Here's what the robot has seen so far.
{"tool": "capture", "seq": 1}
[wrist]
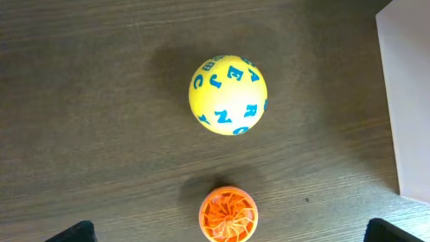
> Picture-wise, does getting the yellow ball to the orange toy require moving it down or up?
down
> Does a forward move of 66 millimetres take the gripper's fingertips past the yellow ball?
no
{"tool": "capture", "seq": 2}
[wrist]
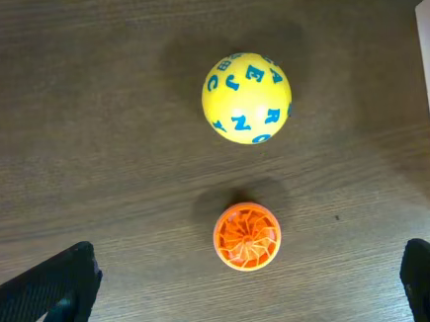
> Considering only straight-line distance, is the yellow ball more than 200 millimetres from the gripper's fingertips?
no
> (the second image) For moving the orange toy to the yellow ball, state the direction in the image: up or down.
up
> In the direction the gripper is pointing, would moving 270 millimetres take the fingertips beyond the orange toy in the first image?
yes
